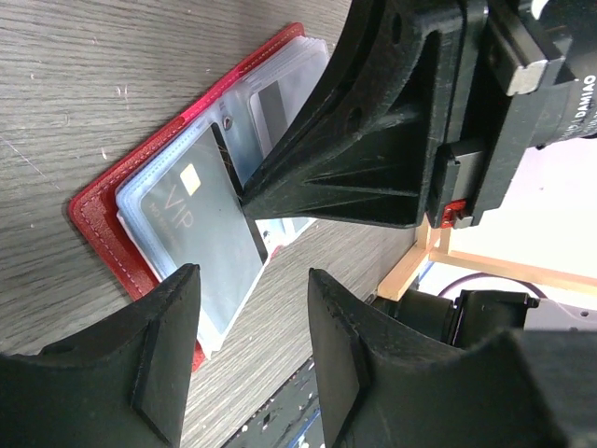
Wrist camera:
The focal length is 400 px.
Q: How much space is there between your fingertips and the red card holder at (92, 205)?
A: My estimate: 61 millimeters.
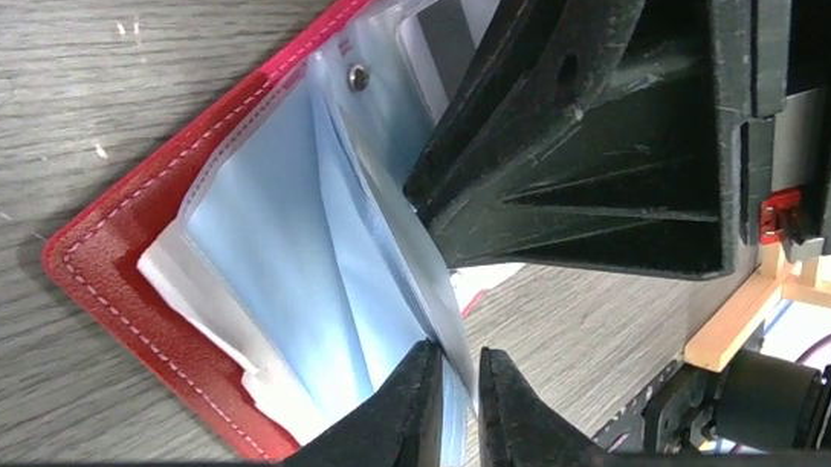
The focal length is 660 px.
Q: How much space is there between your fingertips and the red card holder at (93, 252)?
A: My estimate: 76 millimeters.
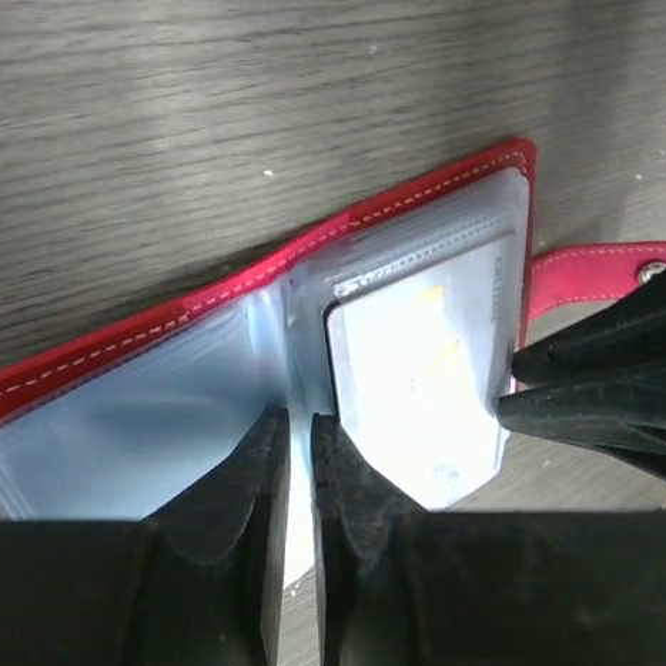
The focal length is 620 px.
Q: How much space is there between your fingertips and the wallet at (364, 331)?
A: My estimate: 30 millimeters.
